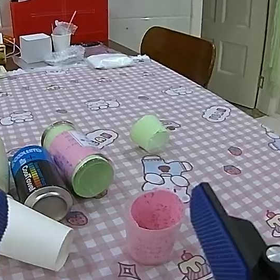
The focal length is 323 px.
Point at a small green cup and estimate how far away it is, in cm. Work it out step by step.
Location: (150, 132)
Edges: (136, 120), (164, 148)
Apparent size = sqrt((164 - 136)**2 + (148 - 120)**2) = 40 px
Actual size ~ 6.9 cm
Distance from the camera = focal length * actual size / apparent size = 323 * 6.9 / 40 = 55.7 cm
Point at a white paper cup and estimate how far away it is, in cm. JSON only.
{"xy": [36, 236], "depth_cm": 31.6}
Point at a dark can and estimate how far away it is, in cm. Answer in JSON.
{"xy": [36, 181], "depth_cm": 39.0}
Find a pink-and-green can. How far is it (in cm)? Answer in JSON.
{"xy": [78, 158], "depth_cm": 44.1}
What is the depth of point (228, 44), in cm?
249.5
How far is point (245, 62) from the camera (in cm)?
243.0
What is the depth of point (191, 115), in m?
0.708
